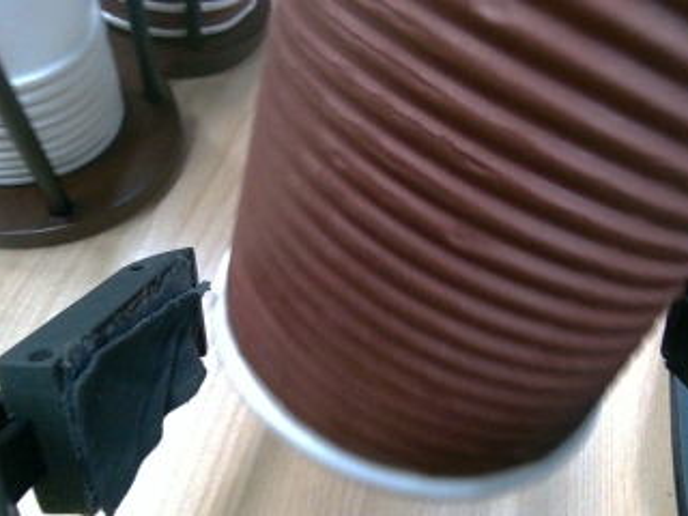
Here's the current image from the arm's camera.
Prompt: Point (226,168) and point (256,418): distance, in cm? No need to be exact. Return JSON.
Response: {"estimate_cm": 11}

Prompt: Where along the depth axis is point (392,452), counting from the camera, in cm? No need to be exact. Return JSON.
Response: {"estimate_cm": 7}

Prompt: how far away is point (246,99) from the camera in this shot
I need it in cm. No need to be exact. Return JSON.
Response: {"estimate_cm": 24}

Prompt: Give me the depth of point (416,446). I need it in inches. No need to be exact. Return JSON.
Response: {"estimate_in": 3}

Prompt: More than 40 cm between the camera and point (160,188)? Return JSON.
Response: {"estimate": false}

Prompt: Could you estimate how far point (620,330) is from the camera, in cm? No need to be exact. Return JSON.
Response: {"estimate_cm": 6}

